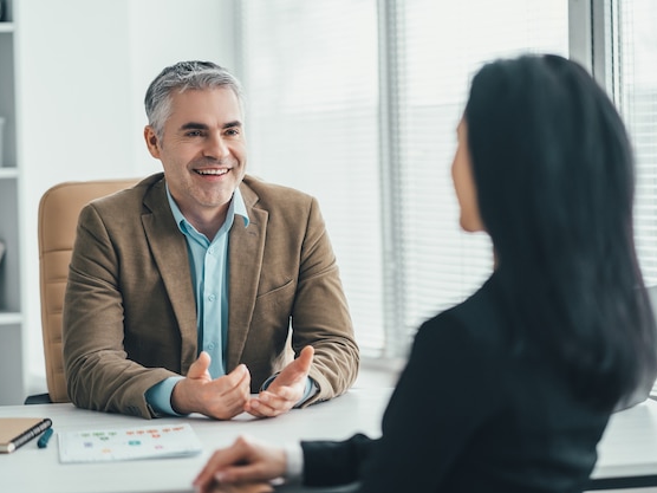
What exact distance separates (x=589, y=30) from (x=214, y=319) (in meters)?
1.29

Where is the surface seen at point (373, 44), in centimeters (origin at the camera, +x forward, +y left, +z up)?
(355, -17, 73)

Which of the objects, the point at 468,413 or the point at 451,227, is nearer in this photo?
the point at 468,413

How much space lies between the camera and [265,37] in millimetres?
3964

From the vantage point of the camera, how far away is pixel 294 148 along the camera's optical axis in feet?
12.7

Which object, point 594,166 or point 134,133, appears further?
point 134,133

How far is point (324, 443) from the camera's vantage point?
1.48 meters

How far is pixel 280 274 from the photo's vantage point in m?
2.30

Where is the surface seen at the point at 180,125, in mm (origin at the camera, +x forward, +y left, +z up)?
(2319, 353, 287)

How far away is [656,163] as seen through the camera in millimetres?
2533

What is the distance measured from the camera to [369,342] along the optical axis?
365 centimetres

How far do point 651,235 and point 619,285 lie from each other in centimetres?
151

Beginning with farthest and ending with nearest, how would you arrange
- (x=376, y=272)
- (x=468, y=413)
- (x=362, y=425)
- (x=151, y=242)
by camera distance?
1. (x=376, y=272)
2. (x=151, y=242)
3. (x=362, y=425)
4. (x=468, y=413)

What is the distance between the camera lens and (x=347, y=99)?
3.65m

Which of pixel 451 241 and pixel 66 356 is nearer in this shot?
pixel 66 356

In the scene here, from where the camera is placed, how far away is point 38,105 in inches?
137

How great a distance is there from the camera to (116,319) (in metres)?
2.12

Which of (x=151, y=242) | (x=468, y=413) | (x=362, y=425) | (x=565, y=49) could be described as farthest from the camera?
(x=565, y=49)

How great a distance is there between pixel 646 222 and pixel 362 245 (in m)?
1.31

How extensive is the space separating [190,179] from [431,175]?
1.27 meters

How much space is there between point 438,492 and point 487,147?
415 mm

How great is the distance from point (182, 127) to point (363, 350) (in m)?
1.59

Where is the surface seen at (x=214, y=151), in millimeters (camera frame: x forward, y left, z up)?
(2294, 268, 222)
